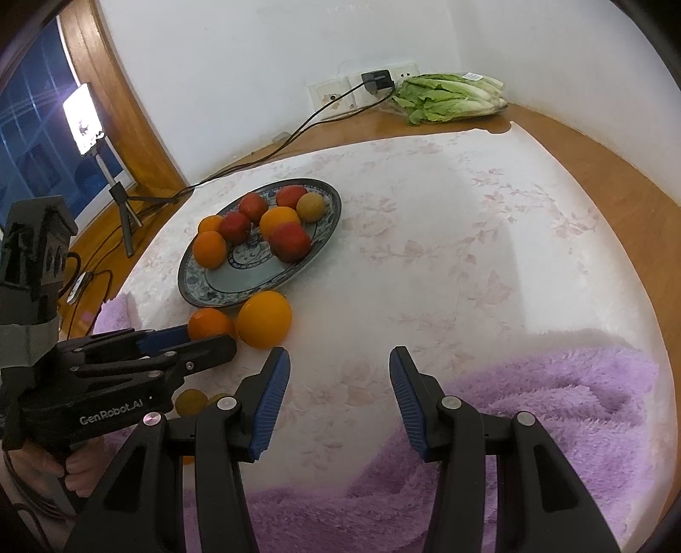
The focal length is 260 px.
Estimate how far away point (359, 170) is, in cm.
29.0
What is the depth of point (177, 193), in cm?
47.3
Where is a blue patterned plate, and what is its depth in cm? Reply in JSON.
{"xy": [251, 269], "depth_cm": 22.2}
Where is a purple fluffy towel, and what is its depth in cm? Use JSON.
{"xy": [391, 492], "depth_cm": 8.0}
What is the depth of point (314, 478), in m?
0.111
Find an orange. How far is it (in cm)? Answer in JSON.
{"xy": [263, 319], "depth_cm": 15.5}
